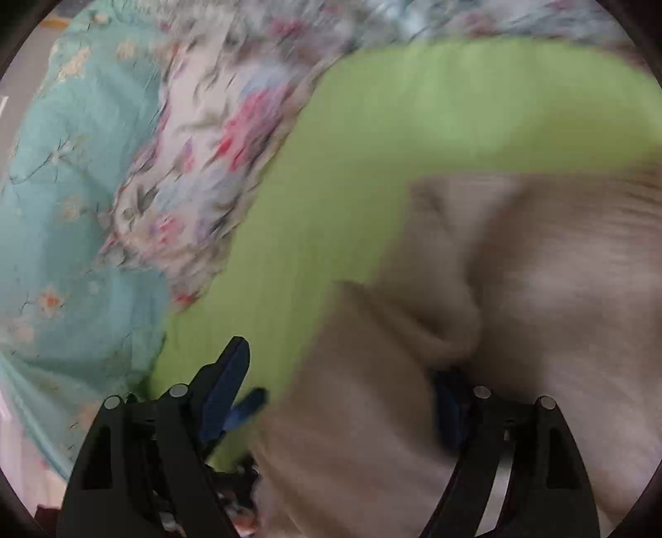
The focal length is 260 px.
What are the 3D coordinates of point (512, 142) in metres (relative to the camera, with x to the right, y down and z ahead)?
(0.082, -0.058, 0.080)

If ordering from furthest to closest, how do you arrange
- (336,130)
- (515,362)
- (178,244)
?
(178,244) → (336,130) → (515,362)

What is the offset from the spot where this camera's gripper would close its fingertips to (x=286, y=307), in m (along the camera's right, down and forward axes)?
(-0.033, -0.011, 0.058)

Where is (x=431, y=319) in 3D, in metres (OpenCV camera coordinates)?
(0.044, 0.020, 0.102)

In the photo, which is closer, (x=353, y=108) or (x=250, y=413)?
(x=353, y=108)

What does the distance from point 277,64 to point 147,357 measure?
55.5cm

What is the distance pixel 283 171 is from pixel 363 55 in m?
0.135

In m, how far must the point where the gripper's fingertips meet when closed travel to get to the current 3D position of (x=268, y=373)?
0.094

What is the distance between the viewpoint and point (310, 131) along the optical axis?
0.633 ft

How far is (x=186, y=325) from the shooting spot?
1.246ft

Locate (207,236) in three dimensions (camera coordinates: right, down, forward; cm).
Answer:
(-15.9, -4.8, 30.4)

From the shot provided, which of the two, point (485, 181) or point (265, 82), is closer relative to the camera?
point (485, 181)

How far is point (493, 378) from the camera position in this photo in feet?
0.256

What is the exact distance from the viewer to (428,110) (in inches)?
4.52

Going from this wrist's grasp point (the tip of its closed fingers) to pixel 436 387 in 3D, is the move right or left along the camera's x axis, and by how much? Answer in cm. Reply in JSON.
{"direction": "right", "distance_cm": 3.9}

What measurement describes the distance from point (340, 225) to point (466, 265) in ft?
0.275

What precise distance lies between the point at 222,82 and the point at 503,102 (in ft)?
0.932

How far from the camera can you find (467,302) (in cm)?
9.1

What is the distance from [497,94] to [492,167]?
0.148 feet

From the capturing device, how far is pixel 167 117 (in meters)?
0.258

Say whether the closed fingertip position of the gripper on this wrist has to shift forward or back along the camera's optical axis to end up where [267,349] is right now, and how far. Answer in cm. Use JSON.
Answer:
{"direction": "forward", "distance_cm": 7.0}

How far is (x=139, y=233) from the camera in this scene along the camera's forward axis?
0.307 meters

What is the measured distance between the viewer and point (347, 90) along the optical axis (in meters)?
0.165

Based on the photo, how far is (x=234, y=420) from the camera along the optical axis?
0.686ft

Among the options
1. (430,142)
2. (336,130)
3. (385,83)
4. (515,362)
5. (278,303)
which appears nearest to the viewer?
(515,362)

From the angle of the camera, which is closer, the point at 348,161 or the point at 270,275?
the point at 348,161

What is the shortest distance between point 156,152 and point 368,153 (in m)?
0.335
